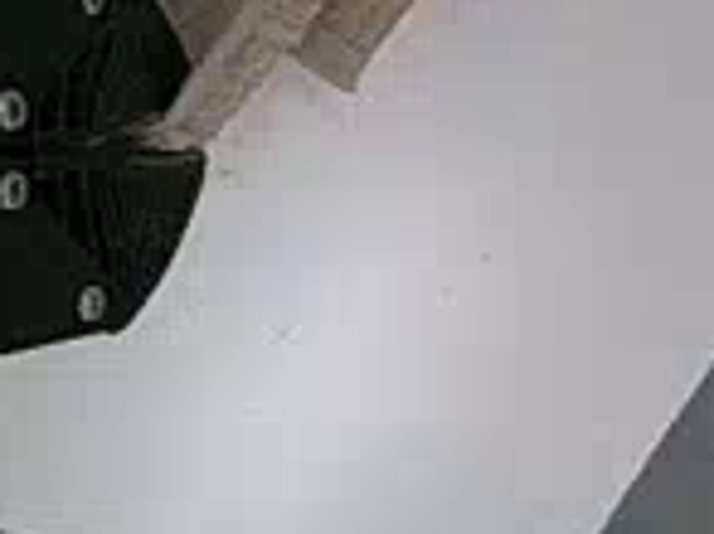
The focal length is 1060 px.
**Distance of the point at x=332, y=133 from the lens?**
368 mm, roughly.

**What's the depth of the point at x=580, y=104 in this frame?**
407 mm, roughly.

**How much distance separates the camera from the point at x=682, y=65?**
Roughly 421 mm.

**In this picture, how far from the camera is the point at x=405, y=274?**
Its depth is about 406 mm.

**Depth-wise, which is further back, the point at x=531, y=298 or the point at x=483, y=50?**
The point at x=531, y=298 is further away.

